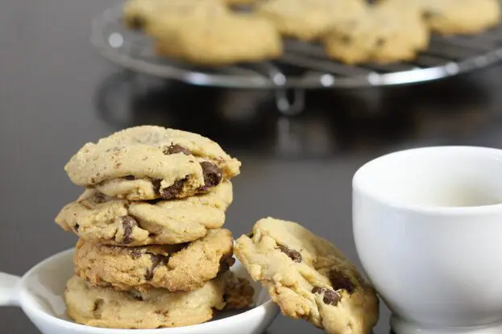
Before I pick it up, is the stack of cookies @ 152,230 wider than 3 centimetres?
Yes.

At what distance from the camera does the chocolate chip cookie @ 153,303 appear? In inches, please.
22.3

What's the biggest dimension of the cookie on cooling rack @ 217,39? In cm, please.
7.7

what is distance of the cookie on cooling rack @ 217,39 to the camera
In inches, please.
35.8

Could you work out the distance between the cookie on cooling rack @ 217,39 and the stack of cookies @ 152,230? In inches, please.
14.7

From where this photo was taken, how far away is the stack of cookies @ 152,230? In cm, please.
55.0

